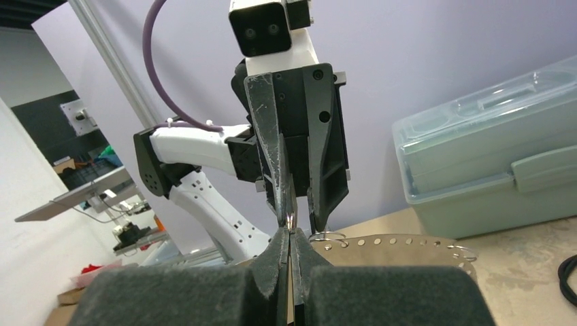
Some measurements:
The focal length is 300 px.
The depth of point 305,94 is 21.4cm.
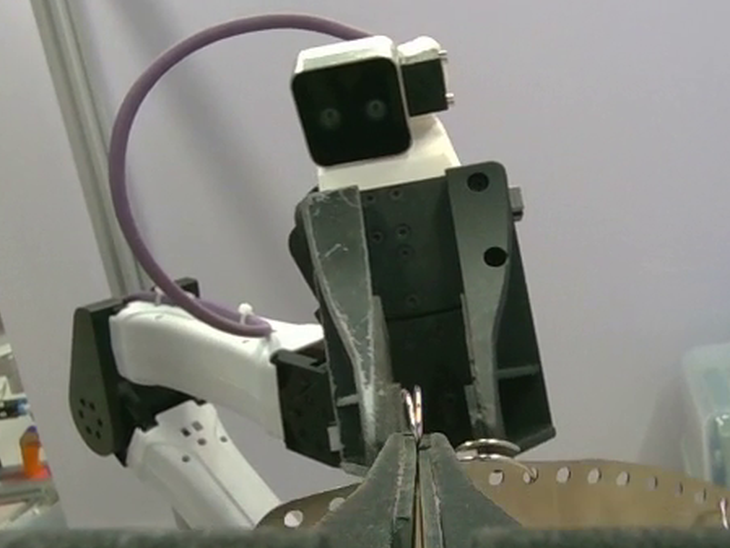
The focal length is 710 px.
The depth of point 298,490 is 81.5cm.
